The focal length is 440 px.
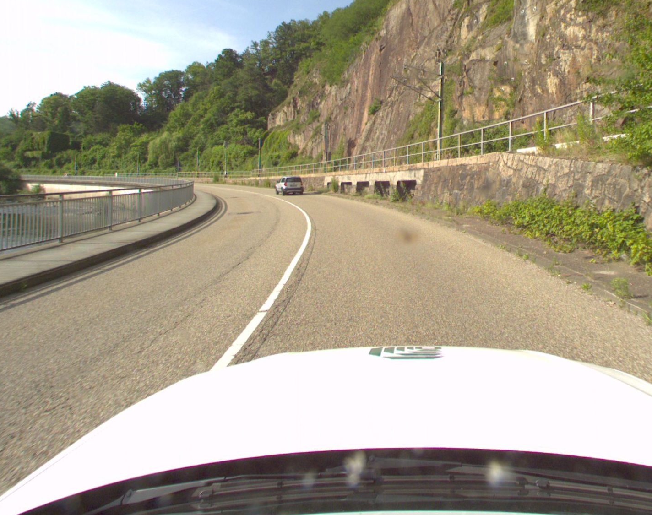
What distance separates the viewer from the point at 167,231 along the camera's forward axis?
48.5ft

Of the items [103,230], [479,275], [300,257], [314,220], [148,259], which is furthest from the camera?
[314,220]

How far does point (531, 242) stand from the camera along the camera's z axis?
904 centimetres

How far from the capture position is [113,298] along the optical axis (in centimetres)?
728

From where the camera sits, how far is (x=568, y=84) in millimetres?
18980

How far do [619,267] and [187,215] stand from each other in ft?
57.1

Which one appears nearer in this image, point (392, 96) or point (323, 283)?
point (323, 283)

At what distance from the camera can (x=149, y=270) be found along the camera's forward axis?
9.50 meters

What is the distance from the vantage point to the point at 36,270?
8.95m

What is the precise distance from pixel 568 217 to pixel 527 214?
1.35m

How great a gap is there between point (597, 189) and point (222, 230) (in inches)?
461

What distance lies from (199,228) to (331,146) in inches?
1980

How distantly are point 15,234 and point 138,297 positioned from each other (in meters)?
5.00

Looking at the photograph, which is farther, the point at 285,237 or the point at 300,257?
the point at 285,237

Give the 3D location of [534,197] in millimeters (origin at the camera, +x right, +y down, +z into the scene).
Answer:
(5357, -1451, 10651)

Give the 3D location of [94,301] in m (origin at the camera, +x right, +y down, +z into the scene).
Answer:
(-3.19, 0.55, 7.13)

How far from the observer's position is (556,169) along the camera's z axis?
9798 millimetres

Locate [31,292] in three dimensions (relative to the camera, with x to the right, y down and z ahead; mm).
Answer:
(-4530, 452, 8076)

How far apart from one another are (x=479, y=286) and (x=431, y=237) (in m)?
5.35

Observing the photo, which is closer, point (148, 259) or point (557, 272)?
point (557, 272)

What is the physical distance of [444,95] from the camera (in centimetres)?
3620

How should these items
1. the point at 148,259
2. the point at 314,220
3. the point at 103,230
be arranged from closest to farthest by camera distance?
1. the point at 148,259
2. the point at 103,230
3. the point at 314,220

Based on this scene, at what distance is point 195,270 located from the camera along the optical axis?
8.91 meters
